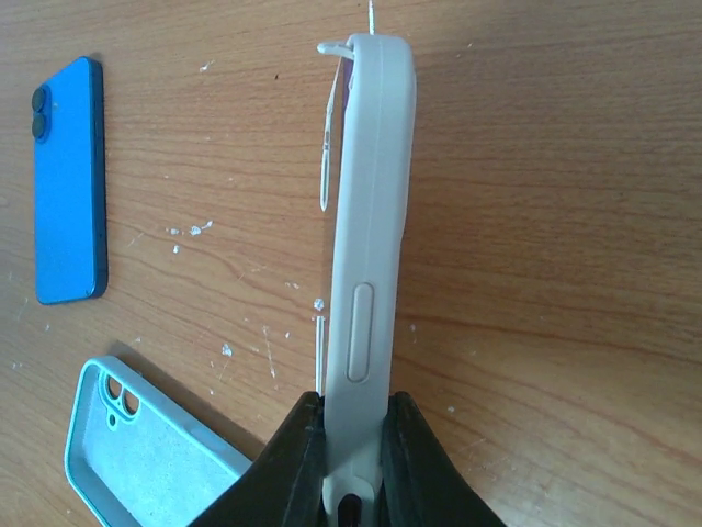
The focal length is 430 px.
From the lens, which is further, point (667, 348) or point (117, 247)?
point (117, 247)

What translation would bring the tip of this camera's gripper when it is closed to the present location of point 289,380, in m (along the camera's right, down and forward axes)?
(-0.026, 0.015, 0.077)

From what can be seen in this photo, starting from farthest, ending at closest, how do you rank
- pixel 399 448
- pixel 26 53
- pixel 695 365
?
1. pixel 26 53
2. pixel 695 365
3. pixel 399 448

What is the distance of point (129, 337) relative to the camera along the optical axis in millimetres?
230

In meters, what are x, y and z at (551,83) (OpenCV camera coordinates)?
(0.060, -0.053, 0.127)

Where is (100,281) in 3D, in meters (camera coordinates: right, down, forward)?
(-0.141, 0.011, 0.240)

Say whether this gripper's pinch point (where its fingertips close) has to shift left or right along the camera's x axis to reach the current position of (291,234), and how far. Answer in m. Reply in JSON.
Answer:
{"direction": "left", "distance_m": 0.026}

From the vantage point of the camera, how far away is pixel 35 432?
11.02 inches

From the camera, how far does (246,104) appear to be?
0.192 metres

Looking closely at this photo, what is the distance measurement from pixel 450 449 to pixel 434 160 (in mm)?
95

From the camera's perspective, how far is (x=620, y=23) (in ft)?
0.388

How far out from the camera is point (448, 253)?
0.141m

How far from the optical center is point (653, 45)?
114mm

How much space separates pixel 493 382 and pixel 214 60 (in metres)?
0.187

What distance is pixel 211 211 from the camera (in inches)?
7.91

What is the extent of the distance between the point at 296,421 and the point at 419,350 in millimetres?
77

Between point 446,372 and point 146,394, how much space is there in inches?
5.83

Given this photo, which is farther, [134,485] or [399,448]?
[134,485]

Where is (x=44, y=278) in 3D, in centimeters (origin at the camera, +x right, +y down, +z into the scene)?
(-19.3, 1.1, 26.8)

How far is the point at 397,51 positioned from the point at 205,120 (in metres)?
0.157

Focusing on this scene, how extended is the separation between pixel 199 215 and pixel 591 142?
16.5 cm

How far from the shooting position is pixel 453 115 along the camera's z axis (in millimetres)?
142

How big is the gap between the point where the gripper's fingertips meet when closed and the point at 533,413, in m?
0.061

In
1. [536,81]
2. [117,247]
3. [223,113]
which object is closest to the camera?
[536,81]

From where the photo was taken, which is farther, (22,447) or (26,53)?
(26,53)

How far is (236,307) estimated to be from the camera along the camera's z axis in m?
0.190

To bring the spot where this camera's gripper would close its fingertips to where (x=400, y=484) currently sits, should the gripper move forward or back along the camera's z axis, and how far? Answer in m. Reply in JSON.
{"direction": "back", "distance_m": 0.033}
